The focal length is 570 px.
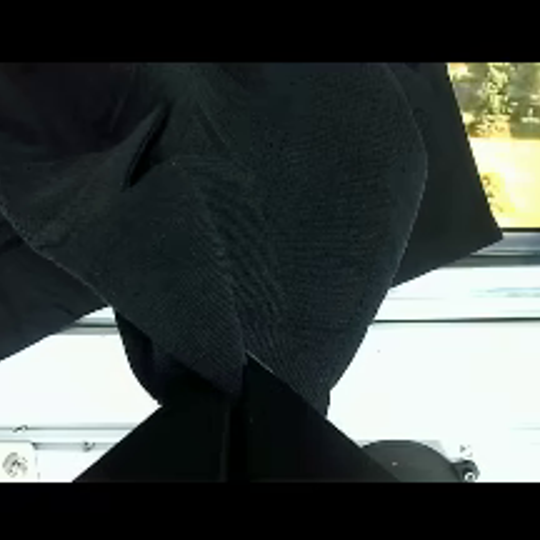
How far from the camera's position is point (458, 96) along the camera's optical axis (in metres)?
0.40

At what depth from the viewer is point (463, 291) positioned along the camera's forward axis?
42.0 centimetres

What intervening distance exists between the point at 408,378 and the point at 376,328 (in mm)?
47

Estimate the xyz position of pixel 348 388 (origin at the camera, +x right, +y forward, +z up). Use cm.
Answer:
(6.0, 43.7, -9.1)

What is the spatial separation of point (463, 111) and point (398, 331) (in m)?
0.16

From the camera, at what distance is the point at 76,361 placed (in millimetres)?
439

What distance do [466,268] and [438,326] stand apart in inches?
1.79

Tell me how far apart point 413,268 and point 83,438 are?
0.951ft

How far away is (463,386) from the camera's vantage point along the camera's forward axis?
43.4 cm

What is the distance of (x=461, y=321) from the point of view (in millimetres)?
425

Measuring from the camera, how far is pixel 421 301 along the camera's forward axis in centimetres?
42.3

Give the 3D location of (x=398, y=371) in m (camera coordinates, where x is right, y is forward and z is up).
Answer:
(0.096, 0.433, -0.076)

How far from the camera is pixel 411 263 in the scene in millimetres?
414

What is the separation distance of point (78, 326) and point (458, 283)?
0.934 ft

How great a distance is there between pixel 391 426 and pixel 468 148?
0.21 meters

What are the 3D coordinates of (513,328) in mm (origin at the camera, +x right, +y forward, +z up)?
(175, 424, -43)

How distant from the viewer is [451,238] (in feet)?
1.34

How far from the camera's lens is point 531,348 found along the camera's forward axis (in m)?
0.43
